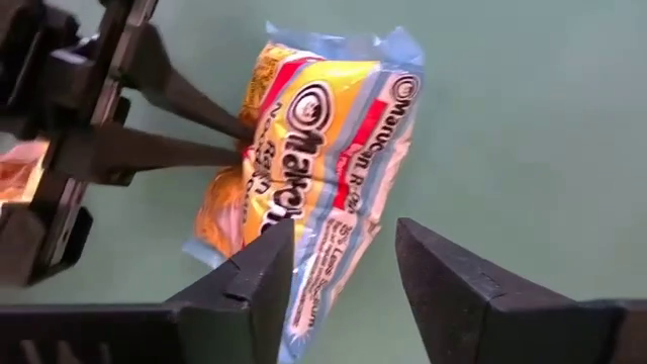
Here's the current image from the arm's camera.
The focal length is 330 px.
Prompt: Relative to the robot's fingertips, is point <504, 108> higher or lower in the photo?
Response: higher

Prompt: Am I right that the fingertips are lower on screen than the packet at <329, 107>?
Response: yes

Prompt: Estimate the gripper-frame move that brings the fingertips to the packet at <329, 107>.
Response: left 0.3 in, then up 1.3 in, then forward 2.3 in

